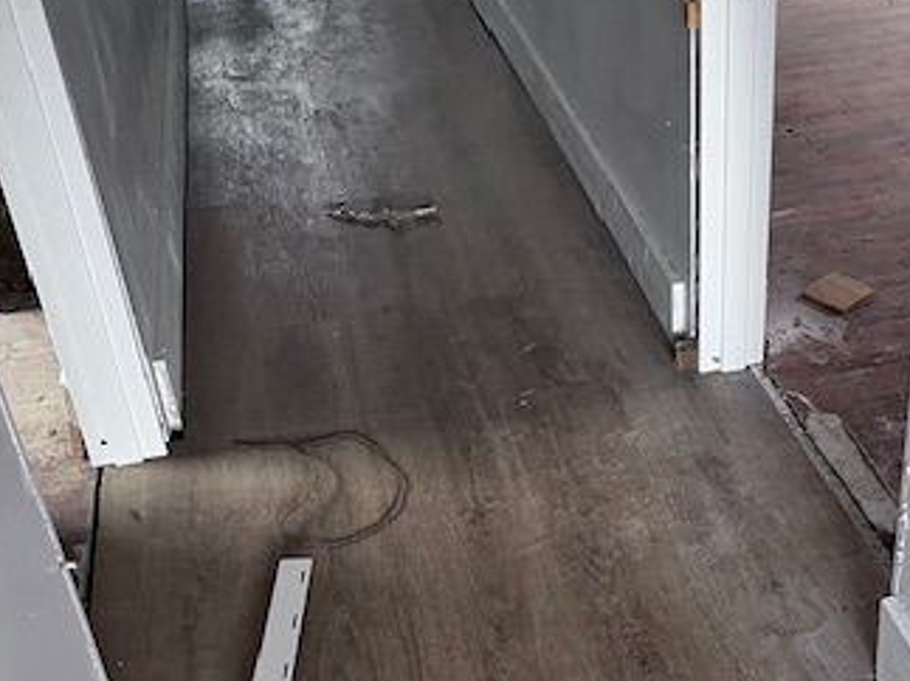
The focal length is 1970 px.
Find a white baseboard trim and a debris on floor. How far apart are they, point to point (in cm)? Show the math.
White baseboard trim: at (576, 144), depth ~ 479.2 cm
Debris on floor: at (384, 215), depth ~ 475.1 cm
Difference in the image plane ~ 49.4 cm
Depth difference = 479.2 - 475.1 = 4.1 cm
Straight-line distance = sqrt(difference in the image plane**2 + depth difference**2) = sqrt(49.4**2 + 4.1**2) = 49.6 cm
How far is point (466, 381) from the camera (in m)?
4.14
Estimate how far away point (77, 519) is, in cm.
379.5
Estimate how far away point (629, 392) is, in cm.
406.9
